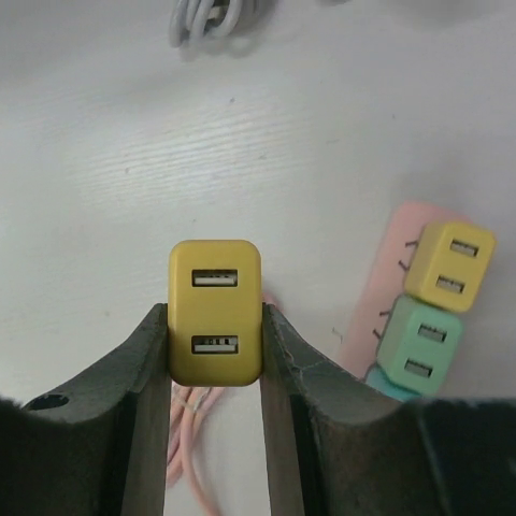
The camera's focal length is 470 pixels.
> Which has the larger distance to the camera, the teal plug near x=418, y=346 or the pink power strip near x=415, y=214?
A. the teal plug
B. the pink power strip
B
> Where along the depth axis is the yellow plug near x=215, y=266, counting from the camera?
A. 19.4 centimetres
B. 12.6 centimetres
B
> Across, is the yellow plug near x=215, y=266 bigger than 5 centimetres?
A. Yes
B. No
B
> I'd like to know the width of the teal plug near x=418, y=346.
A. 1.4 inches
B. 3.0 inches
A
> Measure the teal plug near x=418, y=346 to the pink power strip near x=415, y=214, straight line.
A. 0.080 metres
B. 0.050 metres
A
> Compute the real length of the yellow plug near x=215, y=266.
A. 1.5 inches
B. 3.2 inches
A
